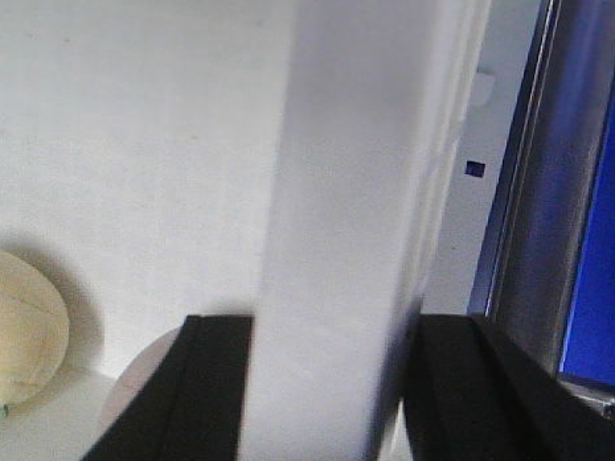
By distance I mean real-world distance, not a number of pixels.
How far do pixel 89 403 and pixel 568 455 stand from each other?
1.025 ft

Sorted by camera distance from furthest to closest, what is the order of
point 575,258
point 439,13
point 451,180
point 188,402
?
point 575,258, point 451,180, point 188,402, point 439,13

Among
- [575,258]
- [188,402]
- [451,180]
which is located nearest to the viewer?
[188,402]

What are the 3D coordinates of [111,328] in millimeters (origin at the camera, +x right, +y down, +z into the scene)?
(-105, 52, 359)

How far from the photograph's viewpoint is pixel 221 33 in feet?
1.010

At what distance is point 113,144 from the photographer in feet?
1.114

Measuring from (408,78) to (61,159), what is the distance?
318 millimetres

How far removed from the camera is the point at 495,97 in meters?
0.257

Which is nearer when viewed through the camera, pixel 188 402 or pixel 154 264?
pixel 188 402

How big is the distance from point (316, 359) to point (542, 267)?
0.296 metres

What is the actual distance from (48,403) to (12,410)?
0.017 m

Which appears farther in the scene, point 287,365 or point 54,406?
point 54,406

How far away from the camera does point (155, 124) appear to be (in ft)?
1.081

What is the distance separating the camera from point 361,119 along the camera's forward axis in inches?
2.66

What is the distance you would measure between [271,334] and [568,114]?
0.310 meters

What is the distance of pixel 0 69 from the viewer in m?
0.348

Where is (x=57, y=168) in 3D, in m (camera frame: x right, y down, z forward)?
(-0.133, -0.033, 0.351)

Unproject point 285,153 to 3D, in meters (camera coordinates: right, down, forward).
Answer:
(-0.002, -0.008, 0.071)

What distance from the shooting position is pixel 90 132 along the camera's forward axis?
1.122 ft

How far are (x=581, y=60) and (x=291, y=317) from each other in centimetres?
31.8

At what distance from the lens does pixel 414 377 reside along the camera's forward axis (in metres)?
0.102

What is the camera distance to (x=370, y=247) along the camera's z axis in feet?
0.235

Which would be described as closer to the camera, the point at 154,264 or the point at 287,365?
the point at 287,365
